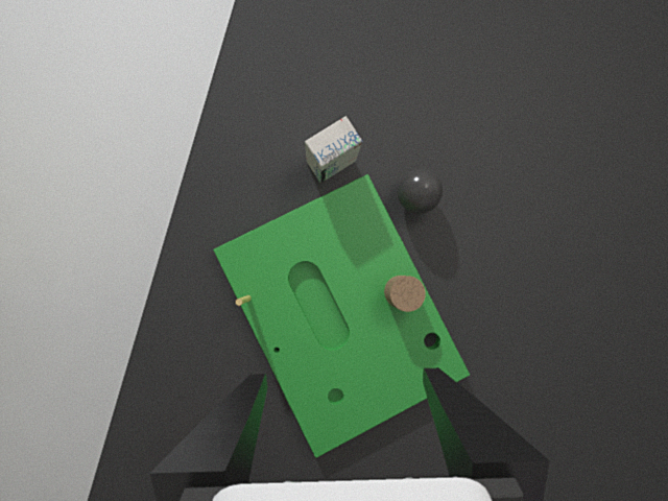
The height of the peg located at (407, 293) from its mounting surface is 28mm.
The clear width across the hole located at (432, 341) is 16mm.
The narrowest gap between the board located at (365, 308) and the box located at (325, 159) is 14mm.
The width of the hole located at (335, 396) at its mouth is 14mm.
